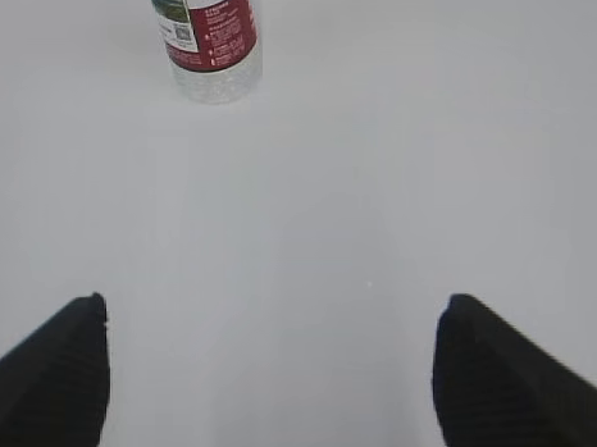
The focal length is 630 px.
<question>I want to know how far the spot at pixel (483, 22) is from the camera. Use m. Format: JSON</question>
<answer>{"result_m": 0.469}</answer>
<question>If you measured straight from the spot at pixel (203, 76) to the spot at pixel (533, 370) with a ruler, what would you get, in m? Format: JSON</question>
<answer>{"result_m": 0.360}</answer>
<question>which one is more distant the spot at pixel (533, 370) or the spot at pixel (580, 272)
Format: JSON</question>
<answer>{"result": "spot at pixel (580, 272)"}</answer>
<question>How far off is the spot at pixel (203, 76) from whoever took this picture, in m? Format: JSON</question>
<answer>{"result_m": 0.415}</answer>
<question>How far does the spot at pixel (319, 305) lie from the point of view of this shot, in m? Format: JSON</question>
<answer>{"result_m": 0.360}</answer>
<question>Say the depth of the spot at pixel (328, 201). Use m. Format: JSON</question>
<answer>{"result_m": 0.395}</answer>
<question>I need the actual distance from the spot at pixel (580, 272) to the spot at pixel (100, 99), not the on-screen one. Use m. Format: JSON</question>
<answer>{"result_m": 0.335}</answer>
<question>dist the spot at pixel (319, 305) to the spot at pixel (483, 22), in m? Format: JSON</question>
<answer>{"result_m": 0.258}</answer>
